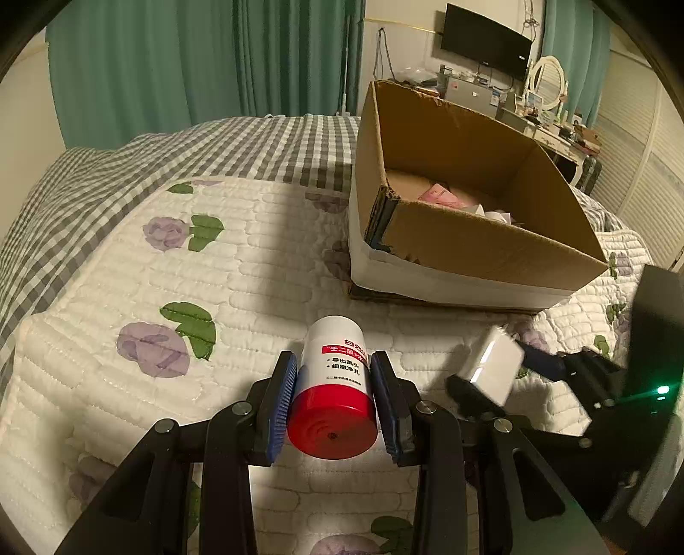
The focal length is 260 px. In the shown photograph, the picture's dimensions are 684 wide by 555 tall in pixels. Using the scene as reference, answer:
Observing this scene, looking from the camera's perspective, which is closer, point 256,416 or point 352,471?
point 256,416

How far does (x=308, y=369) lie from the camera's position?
0.109 meters

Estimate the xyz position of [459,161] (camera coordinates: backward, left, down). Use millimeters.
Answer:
(-264, -154, -159)

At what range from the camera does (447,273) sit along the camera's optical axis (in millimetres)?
154

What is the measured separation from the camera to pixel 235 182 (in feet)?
0.830

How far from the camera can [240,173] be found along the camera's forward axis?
0.266 meters

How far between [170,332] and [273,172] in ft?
0.679

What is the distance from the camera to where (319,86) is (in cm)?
156.0

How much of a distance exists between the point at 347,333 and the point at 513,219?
286 mm

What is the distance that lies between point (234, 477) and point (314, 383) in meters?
0.054

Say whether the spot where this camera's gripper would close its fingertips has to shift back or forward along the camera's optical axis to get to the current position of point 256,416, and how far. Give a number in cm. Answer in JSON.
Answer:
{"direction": "back", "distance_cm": 5.6}

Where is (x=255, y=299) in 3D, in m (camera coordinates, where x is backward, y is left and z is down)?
(-0.190, 0.057, 0.005)

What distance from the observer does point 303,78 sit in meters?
1.497

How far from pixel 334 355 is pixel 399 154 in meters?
0.253

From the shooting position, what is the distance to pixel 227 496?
4.3 cm

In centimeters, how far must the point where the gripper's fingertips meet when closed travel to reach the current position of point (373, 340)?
6.7

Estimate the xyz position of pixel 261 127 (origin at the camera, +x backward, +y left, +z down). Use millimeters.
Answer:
(-371, 120, -281)

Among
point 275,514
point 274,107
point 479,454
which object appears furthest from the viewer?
point 274,107

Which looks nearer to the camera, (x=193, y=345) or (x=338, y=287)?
(x=193, y=345)

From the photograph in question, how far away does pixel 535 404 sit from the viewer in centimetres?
15.8

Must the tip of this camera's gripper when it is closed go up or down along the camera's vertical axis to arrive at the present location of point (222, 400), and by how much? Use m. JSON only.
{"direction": "down", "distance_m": 0.033}

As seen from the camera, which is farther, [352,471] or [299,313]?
[299,313]

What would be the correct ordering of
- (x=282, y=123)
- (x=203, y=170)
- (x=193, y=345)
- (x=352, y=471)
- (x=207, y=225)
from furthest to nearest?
(x=282, y=123) → (x=203, y=170) → (x=207, y=225) → (x=193, y=345) → (x=352, y=471)

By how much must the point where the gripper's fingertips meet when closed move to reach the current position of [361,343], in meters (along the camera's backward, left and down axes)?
(-0.002, -0.015, -0.009)

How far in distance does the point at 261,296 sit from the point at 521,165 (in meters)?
0.342

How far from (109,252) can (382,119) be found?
0.291 metres

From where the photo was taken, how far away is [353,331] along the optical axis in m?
0.139
